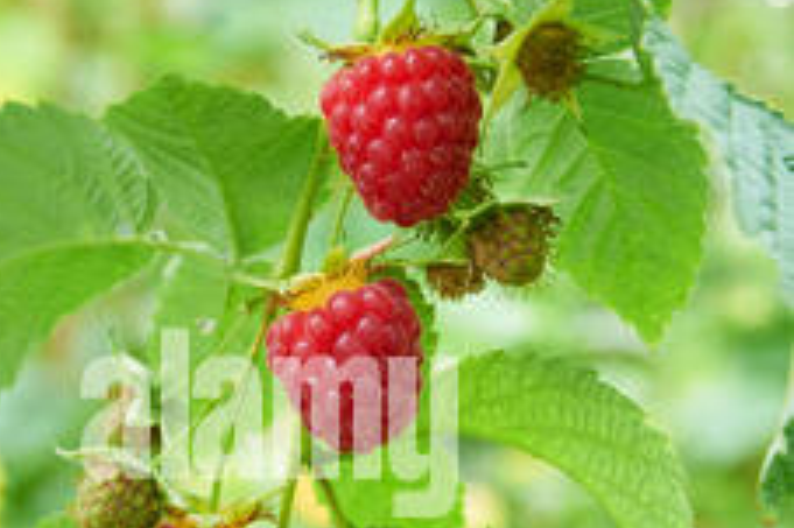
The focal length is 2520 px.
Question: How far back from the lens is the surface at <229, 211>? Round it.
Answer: 34cm

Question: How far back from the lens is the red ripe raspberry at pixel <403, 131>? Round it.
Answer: 29cm

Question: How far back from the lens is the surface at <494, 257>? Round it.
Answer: 31cm

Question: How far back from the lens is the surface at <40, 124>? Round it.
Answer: 33cm

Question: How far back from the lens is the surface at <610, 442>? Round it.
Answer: 32cm

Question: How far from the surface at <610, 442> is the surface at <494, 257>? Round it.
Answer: 3cm

